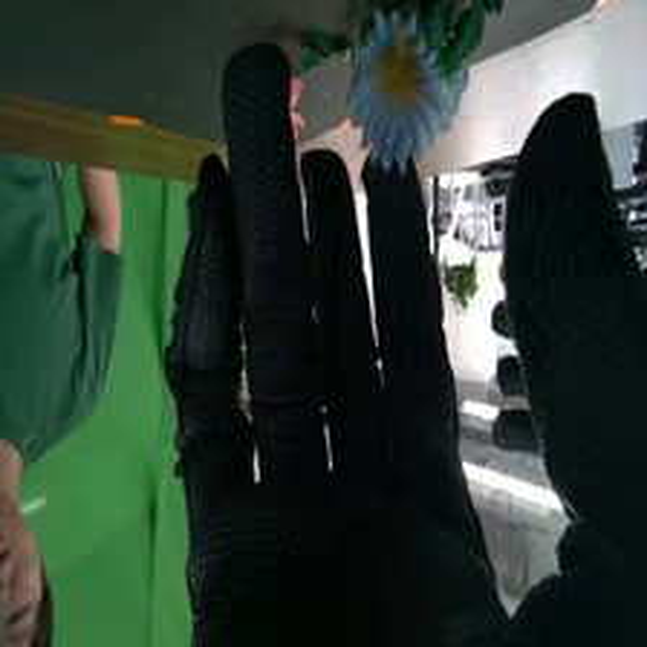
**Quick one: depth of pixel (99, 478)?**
116.4 cm.

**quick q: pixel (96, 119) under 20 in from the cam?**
Yes.

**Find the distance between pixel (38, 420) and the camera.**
62.0 cm.

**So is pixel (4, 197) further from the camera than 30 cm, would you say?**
Yes.

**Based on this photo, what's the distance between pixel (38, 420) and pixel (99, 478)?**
64.1 cm.

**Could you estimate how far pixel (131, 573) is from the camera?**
125.9 cm.

